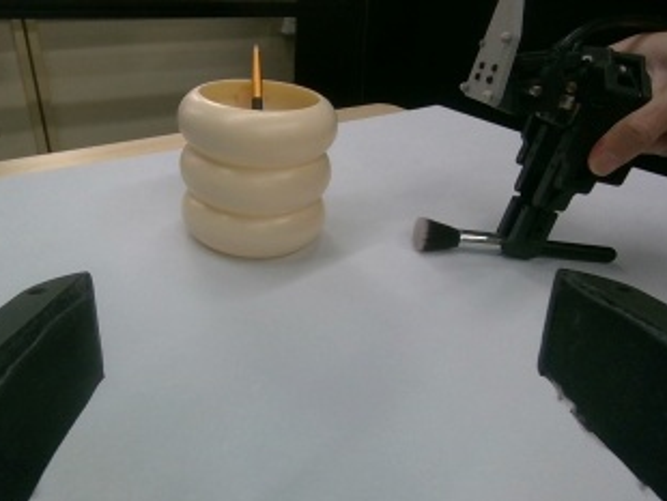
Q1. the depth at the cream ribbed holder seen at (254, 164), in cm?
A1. 27.3 cm.

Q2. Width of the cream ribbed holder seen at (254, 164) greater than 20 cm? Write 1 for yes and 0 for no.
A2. 0

